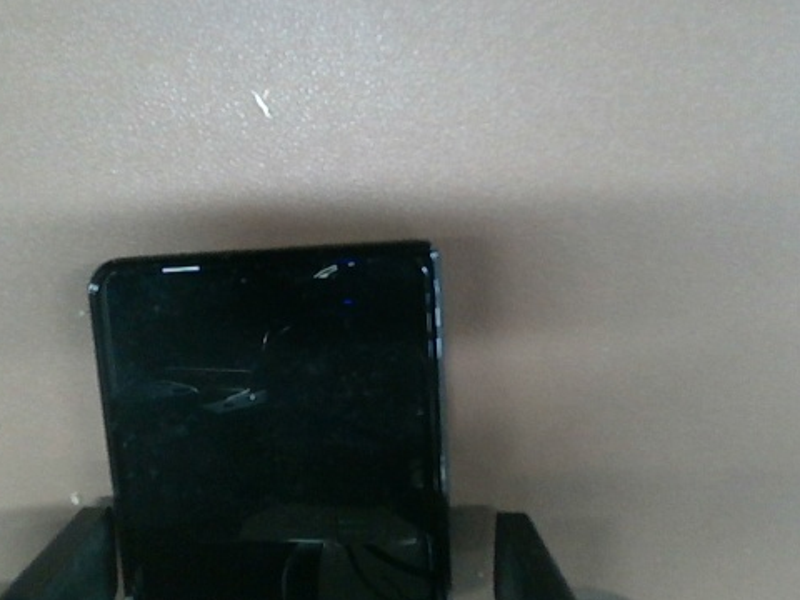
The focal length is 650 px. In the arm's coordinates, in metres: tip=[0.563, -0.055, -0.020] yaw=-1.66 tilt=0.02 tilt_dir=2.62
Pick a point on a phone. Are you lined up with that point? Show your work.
Phone: at (269, 464)
Spot straight below the gripper: (311, 527)
Gap right in the picture ≈ -0.006 m
Gap up in the picture ≈ 0.029 m
Picture right, in the arm's axes = (cos(yaw), sin(yaw)) = (cos(-1.66), sin(-1.66)) = (-0.089, -0.996)
Picture up, in the arm's axes = (-sin(yaw), cos(yaw)) = (0.996, -0.089)
Move = gap right · picture right + gap up · picture up = -0.006 · (-0.089, -0.996) + 0.029 · (0.996, -0.089) = (0.029, 0.003) m
Target = tip + move = (0.563, -0.055) + (0.029, 0.003) = (0.592, -0.052) m
Distance to move = √(0.029² + 0.003²) = 0.029 m
Lined up (within 0.02 m)? 0.029 ≥ 0.02, so no
